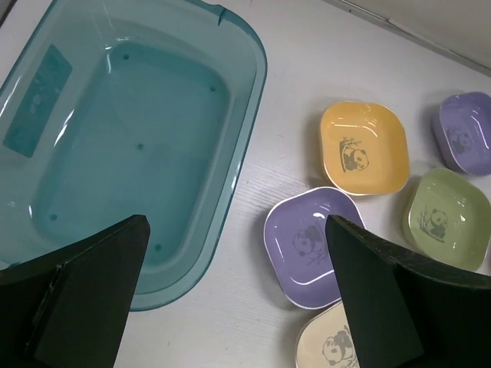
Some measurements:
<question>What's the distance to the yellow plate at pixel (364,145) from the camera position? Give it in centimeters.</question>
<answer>47.6 cm</answer>
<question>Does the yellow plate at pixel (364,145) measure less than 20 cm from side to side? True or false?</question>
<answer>true</answer>
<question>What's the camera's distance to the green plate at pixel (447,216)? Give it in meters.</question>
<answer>0.486 m</answer>
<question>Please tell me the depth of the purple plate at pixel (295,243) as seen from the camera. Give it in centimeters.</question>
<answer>41.6 cm</answer>
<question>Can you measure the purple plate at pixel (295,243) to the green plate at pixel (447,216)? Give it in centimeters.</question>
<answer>27.2 cm</answer>
